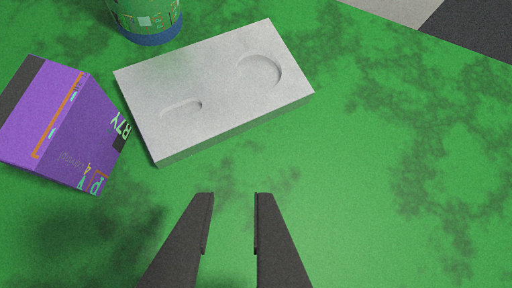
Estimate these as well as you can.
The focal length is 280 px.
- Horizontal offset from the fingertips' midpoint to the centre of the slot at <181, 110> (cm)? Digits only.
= 9.1
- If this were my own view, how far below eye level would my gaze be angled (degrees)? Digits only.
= 69
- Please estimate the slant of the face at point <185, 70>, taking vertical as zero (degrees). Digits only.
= 90
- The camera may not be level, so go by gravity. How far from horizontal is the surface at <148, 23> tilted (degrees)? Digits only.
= 90
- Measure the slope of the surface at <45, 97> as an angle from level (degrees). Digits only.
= 0
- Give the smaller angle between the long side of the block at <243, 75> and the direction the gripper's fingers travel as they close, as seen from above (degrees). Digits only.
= 28
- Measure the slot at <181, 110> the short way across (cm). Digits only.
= 1.4
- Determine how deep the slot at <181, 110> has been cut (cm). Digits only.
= 0.6
